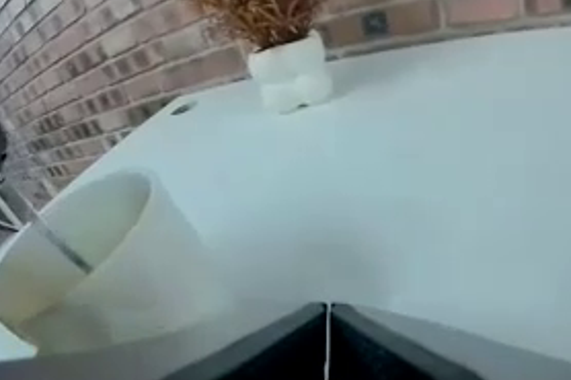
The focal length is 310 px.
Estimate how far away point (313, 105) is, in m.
0.373
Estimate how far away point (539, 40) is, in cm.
37.9
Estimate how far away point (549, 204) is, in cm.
16.6
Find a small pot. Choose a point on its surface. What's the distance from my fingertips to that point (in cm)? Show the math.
Where the fingertips would meet: at (311, 298), depth ≈ 10.7 cm
Small pot: at (290, 74), depth ≈ 34.8 cm
Forward = object depth − fingertip depth = 34.8 − 10.7 = 24.1 cm
Right of the fingertips ≈ -3.9 cm
Down from the fingertips ≈ -14.2 cm
Total distance = √(forward² + right² + down²) = √(24.1² + (-3.9)² + (-14.2)²) = 28.2 cm
